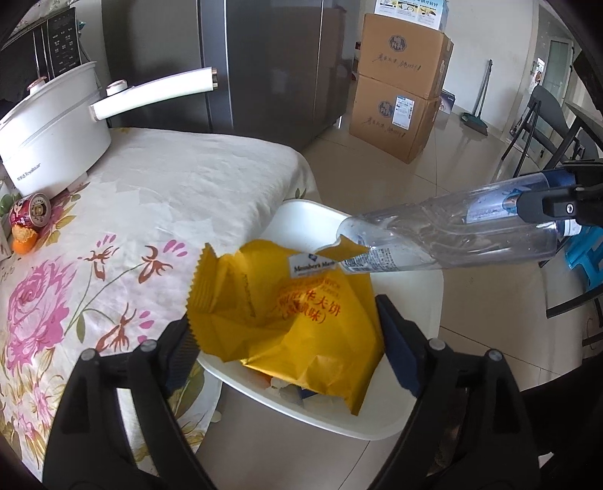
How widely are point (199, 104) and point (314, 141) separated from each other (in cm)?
57.4

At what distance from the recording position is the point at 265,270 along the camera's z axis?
0.303 feet

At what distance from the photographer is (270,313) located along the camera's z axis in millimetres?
94

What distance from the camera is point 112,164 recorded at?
272 mm

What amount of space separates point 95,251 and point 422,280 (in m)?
0.370

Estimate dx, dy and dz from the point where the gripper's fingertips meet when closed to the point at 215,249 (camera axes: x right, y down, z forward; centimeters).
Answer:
(-6.0, -2.5, 4.8)

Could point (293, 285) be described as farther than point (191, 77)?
No

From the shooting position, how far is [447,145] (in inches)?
43.20

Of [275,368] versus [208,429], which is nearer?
[275,368]

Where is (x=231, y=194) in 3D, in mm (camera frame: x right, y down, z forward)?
(-58, -42, 220)

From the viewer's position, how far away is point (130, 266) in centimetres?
16.3

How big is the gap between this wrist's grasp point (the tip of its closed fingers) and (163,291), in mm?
97

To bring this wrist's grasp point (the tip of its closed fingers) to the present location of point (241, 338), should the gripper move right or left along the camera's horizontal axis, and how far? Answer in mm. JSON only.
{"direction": "left", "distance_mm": 20}

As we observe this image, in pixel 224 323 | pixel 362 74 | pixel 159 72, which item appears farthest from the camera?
pixel 362 74

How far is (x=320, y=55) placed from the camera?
0.576 metres

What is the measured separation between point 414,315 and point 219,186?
0.905 feet

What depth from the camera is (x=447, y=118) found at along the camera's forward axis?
1.488 m

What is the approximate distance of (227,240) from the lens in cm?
18.4

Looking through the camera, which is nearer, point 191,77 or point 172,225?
point 172,225

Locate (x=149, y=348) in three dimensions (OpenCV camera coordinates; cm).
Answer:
(-5.2, 4.1, 6.7)

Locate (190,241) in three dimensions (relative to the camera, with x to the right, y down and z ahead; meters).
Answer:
(-0.085, 0.003, 0.182)

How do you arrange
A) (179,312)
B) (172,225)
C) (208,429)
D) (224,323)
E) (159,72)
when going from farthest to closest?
(159,72) > (208,429) > (172,225) > (179,312) > (224,323)

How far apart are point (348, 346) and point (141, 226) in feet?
0.679

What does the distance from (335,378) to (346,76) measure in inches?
44.74

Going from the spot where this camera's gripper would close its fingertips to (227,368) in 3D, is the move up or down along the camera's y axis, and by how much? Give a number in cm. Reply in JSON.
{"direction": "down", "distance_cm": 7.6}

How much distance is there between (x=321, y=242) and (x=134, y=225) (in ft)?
0.777

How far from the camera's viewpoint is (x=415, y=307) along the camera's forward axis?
0.257 m
